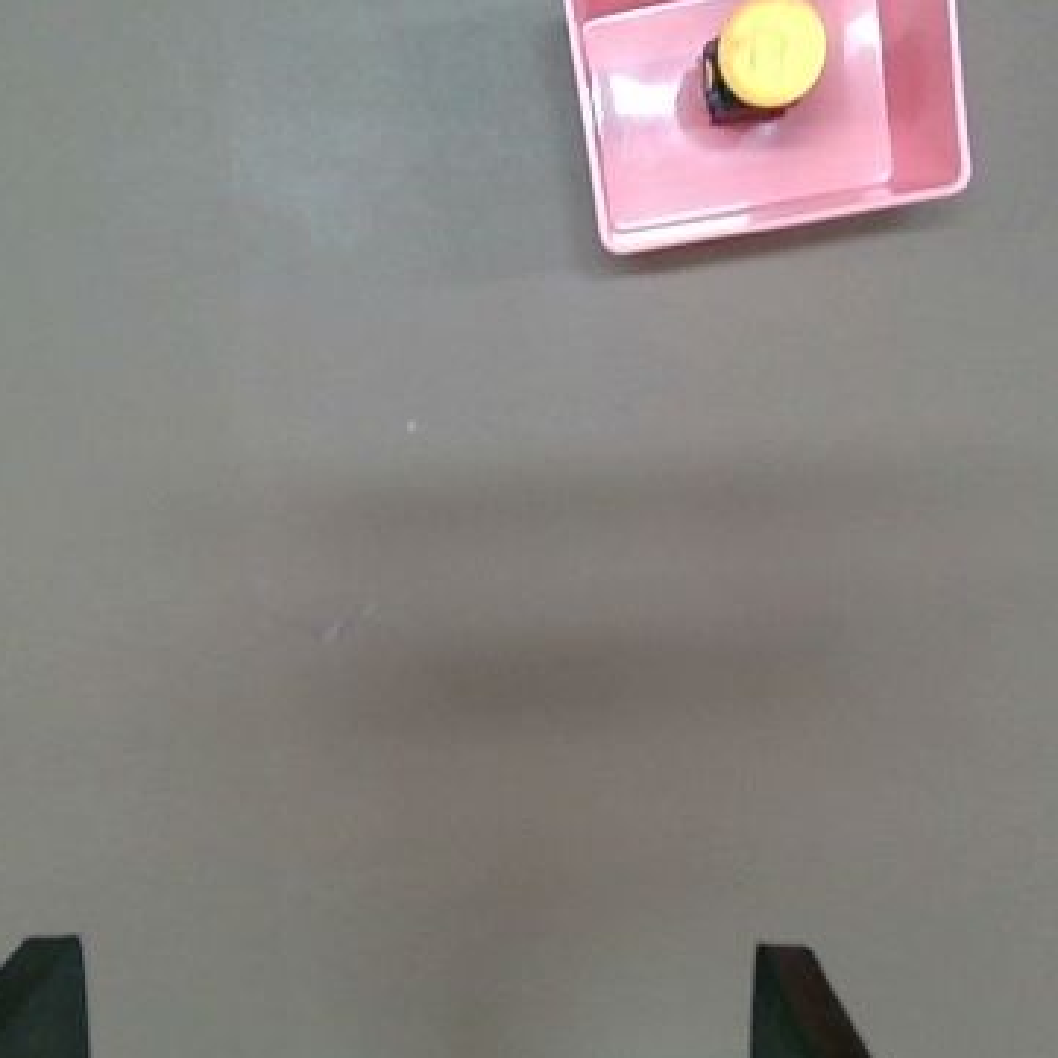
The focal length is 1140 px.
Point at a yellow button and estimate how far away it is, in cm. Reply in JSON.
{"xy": [766, 48], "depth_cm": 41.3}
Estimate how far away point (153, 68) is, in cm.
49.6
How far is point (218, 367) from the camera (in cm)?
52.8
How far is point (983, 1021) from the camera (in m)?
0.60
